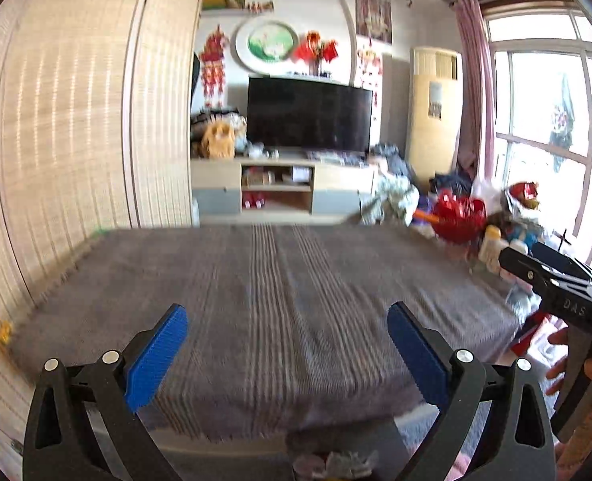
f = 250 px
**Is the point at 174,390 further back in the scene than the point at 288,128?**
No.

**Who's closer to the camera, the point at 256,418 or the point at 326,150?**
The nearer one is the point at 256,418.

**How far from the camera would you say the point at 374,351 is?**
Its depth is about 1.0 ft.

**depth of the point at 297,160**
Its depth is about 5.4 ft.

